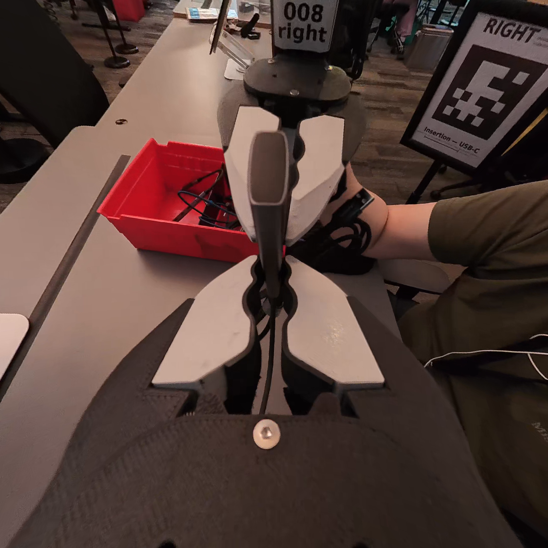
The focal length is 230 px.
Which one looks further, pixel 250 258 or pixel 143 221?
pixel 143 221

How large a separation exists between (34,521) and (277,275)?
3.78 inches

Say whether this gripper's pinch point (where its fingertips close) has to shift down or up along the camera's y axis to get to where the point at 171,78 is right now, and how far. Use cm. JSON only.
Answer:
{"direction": "up", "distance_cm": 75.8}

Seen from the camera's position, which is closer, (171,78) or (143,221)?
(143,221)

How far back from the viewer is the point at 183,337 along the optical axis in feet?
0.252

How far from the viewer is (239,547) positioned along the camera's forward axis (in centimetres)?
3.7

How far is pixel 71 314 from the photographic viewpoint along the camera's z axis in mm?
364

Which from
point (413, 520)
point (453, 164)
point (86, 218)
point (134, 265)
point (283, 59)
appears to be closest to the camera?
point (413, 520)

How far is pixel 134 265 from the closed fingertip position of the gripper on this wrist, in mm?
376

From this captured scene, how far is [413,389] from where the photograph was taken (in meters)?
0.062

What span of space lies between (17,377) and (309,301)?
1.453 ft

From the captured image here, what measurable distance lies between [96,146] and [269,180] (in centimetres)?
76.6

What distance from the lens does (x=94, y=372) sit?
0.324 meters

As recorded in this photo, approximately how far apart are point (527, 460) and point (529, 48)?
72.6 cm

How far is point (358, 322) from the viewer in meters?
0.082

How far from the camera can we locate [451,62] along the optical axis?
545mm

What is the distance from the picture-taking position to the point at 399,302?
0.594 m

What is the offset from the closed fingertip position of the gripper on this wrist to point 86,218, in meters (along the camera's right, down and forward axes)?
(-0.381, -0.103, 0.322)

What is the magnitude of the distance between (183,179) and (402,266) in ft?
1.909

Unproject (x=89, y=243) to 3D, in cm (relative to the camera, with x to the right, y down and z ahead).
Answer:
(-35.0, -5.7, 43.5)

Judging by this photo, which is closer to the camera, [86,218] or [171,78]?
[86,218]

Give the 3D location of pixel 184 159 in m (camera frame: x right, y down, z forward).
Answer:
(-0.187, -0.239, 0.481)

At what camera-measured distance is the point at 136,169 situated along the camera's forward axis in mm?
420

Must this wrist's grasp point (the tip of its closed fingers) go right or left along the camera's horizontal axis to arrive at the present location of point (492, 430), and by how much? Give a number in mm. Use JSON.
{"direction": "right", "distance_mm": 282}

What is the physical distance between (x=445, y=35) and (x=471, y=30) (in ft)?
12.509

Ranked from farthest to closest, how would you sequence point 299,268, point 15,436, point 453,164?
point 453,164
point 15,436
point 299,268

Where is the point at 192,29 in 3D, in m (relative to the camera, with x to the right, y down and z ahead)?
(-0.436, -1.311, 1.231)
